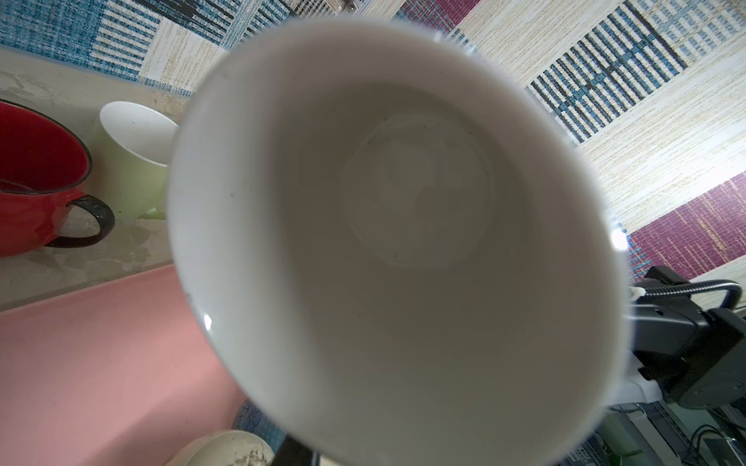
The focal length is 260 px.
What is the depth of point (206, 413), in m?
0.256
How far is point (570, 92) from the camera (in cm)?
54.2
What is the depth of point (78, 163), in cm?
22.8
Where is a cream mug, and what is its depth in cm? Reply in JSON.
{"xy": [133, 134], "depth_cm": 29.7}
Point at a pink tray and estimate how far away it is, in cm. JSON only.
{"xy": [117, 385], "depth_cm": 22.2}
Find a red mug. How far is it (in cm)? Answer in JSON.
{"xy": [50, 154], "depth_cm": 23.1}
